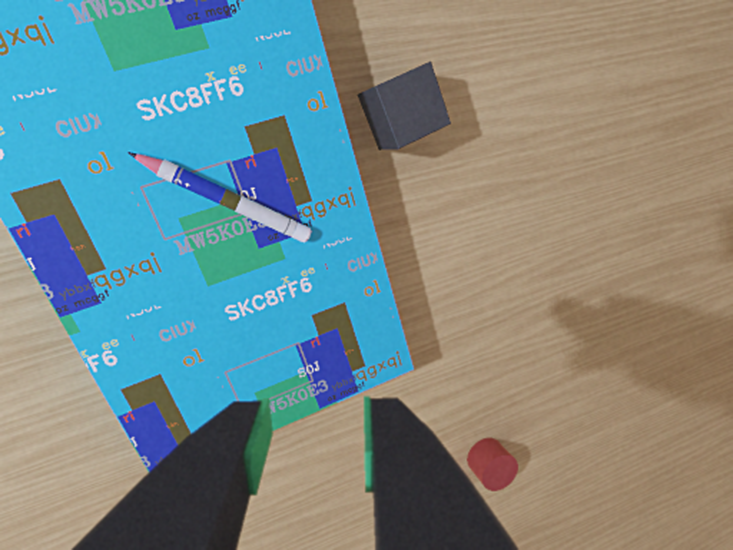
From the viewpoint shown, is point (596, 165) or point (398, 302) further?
point (596, 165)

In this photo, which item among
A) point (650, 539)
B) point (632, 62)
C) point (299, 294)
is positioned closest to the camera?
point (299, 294)

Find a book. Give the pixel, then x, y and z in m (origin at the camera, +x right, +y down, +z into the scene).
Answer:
[171, 252], at (-0.098, -0.011, 0.217)

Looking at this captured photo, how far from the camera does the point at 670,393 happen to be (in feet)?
1.346

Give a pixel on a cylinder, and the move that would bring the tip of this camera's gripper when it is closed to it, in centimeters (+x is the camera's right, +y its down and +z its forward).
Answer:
(491, 464), offset (10.7, 11.5, 23.8)

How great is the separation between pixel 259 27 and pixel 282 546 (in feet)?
1.108

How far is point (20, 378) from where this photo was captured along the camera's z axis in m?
0.239

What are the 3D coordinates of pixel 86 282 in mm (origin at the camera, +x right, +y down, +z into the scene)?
(-135, 4, 209)

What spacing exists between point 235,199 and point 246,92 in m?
0.052

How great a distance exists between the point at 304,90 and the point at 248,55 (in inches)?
1.18

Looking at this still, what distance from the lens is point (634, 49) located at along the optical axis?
304 mm

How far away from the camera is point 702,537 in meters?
0.492

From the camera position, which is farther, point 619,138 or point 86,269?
point 619,138

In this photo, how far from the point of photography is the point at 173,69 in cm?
19.8

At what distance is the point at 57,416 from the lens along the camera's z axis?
0.250 metres

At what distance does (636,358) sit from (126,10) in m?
0.438

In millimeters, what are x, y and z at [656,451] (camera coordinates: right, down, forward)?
(285, 174, 426)

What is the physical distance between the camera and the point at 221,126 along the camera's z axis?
0.209m

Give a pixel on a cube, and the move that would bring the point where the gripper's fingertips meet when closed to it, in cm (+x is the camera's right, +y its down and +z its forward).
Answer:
[405, 108], offset (3.2, -11.9, 13.6)

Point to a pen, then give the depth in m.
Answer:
(224, 196), 0.210 m

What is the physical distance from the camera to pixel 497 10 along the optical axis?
0.877 ft
